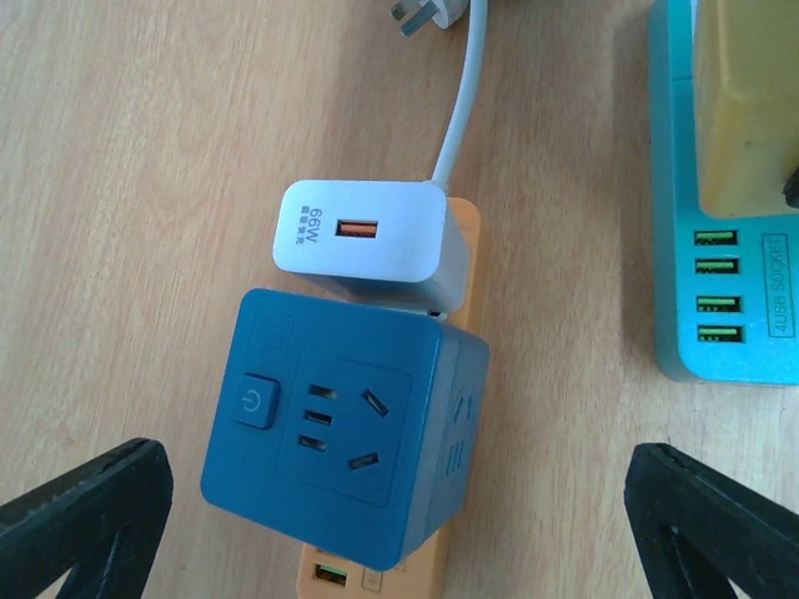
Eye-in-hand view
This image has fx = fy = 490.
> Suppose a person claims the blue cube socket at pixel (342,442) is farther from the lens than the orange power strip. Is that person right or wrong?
wrong
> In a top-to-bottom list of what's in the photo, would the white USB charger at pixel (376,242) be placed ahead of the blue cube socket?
yes
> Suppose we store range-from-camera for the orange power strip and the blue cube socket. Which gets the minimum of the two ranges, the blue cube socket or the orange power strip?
the blue cube socket
